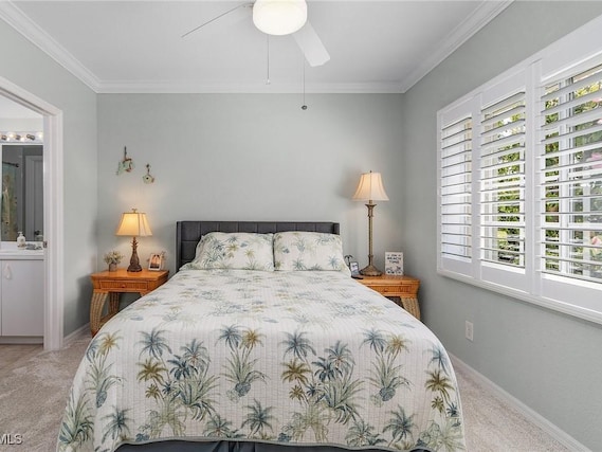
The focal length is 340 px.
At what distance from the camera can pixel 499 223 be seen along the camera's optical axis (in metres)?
2.33

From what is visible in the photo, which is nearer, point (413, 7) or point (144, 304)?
point (144, 304)

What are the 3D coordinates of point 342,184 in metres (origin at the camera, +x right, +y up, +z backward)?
(0.46, 0.46, -3.79)

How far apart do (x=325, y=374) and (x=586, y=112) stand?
1789 millimetres

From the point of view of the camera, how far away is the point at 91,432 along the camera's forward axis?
56.6 inches

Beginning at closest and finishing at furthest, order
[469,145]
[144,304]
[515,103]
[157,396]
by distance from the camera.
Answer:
[157,396]
[144,304]
[515,103]
[469,145]

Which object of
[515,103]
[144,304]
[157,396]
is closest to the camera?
[157,396]

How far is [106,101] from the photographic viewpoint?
3.65 meters

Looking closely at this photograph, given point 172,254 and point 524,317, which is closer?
point 524,317

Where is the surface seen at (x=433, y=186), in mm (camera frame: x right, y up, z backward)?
(1249, 371, -3241)

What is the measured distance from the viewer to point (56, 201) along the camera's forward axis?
299 centimetres

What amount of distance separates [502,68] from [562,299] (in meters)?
1.52

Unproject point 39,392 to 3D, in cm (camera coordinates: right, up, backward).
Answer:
(-182, -115, -226)

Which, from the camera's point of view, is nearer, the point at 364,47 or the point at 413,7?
the point at 413,7

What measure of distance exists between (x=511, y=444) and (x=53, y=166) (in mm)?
3943

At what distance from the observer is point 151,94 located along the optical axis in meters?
3.66

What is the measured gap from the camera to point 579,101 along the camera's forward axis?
67.8 inches

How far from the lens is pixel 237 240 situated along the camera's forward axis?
3.23 m

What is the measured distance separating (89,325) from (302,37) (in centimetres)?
355

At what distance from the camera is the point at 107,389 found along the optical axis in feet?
4.66

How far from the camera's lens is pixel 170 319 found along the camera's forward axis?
1606mm

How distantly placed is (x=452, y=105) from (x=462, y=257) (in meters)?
1.26

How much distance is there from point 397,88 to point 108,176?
3.36m
